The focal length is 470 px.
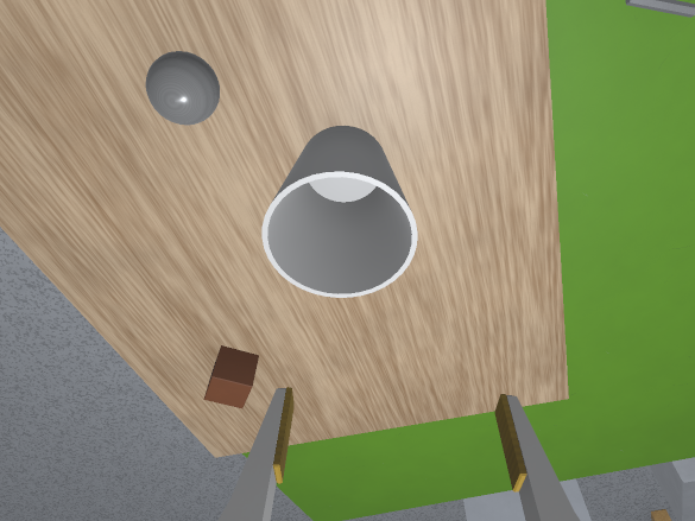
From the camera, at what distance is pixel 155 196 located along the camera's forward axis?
0.335 m

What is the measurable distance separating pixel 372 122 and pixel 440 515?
2.268 m

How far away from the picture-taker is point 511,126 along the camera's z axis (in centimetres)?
29.8

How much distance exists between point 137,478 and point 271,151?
2100mm

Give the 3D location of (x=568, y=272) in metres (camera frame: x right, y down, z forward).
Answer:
(0.177, 0.009, 0.376)

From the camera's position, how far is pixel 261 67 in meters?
0.278

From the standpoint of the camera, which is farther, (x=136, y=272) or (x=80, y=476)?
(x=80, y=476)

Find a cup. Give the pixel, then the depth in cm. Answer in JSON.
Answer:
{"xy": [340, 217], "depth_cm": 32.0}

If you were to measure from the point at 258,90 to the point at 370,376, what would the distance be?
0.287 meters

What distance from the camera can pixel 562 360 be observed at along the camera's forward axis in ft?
1.439

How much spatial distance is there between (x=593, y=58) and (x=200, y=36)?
0.230m

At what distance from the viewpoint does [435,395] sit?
1.561ft

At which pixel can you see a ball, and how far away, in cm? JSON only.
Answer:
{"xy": [183, 88], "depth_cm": 24.9}

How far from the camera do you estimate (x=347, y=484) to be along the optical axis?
1.961ft

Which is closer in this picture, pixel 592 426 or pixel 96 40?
pixel 96 40

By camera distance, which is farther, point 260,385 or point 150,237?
point 260,385

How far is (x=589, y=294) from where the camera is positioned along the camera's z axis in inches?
15.37

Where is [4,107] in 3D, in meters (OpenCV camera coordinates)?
(-0.216, -0.097, 0.297)

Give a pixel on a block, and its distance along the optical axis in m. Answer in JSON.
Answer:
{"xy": [232, 377], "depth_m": 0.412}

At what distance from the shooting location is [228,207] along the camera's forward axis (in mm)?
340
